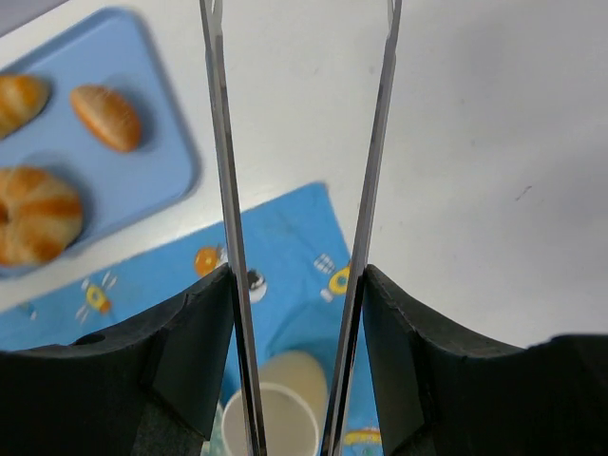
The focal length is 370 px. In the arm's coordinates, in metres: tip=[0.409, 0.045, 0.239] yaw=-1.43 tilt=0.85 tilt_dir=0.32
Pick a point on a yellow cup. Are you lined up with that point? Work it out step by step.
Yellow cup: at (292, 379)
Spot straight below the gripper: (353, 235)
Error right in the picture ≈ -0.041 m
Error up in the picture ≈ -0.114 m
Picture right, in the arm's axes = (cos(yaw), sin(yaw)) = (cos(-1.43), sin(-1.43)) = (0.140, -0.990)
Picture up, in the arm's axes = (-sin(yaw), cos(yaw)) = (0.990, 0.140)
Move = error right * picture right + error up * picture up = -0.041 * (0.140, -0.990) + (-0.114) * (0.990, 0.140) = (-0.119, 0.025) m
Target = tip + move = (0.409, 0.045) + (-0.119, 0.025) = (0.290, 0.070) m
Length of the move = sqrt((-0.119)^2 + 0.025^2) = 0.122 m
Lined up (within 0.02 m)? 0.122 >= 0.02, so no
